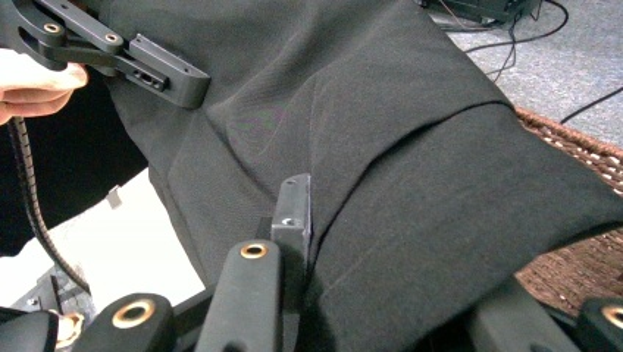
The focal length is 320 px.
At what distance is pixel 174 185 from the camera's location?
167 mm

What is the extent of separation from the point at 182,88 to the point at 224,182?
63mm

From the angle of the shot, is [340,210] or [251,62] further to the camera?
[251,62]

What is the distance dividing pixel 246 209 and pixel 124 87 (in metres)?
0.120

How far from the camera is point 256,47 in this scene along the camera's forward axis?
0.147m

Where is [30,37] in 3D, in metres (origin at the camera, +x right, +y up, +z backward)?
(-0.131, 0.065, -0.149)

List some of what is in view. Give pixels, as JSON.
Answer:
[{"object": "cloth", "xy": [412, 163]}]

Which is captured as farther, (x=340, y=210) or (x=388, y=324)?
(x=340, y=210)

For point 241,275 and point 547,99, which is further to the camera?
point 547,99

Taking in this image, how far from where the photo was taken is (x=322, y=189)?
0.083 meters

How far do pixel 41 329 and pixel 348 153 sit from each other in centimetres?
58.0

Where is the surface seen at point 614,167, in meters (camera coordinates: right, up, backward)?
(0.257, 0.007, -0.268)

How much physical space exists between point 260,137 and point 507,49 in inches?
66.75

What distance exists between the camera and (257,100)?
13.6cm

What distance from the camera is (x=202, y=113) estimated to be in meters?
0.172

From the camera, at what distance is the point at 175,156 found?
17.6 centimetres

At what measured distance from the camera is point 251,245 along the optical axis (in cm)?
7.1

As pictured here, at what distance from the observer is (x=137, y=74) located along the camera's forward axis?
0.165m
